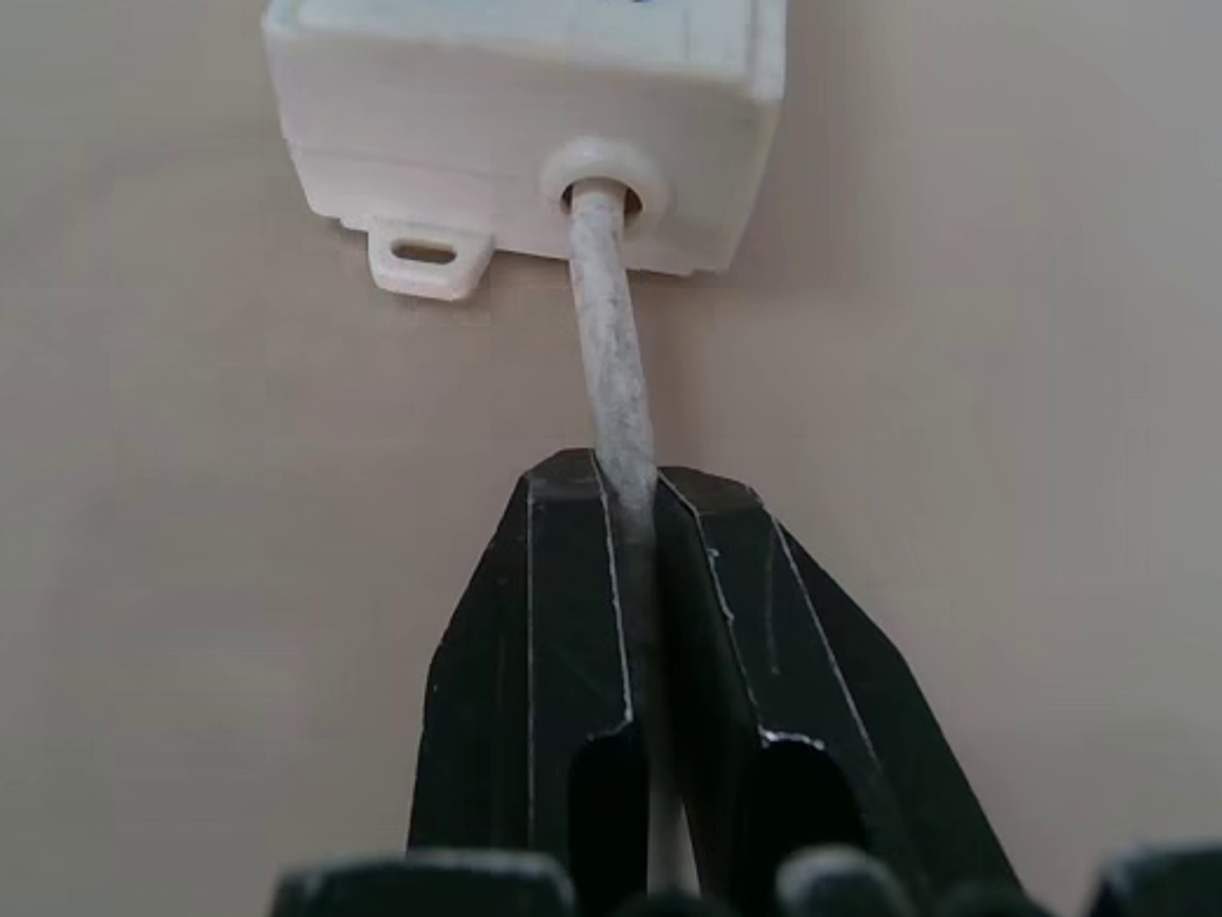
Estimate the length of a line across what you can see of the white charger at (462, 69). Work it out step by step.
Physical size ≈ 6.1 cm
Edge pixels: (273, 69), (782, 69)
Apparent size = 782 − 273 = 509 px
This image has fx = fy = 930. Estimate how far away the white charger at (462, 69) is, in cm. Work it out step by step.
Depth = focal length × physical size ÷ apparent size = 930 × 6.1 ÷ 509 = 11.1 cm
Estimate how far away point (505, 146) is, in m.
0.111
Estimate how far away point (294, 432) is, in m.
0.122
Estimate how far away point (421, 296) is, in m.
0.134
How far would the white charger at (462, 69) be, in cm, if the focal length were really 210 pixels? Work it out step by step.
Depth = focal length × physical size ÷ apparent size = 210 × 6.1 ÷ 509 = 2.5 cm
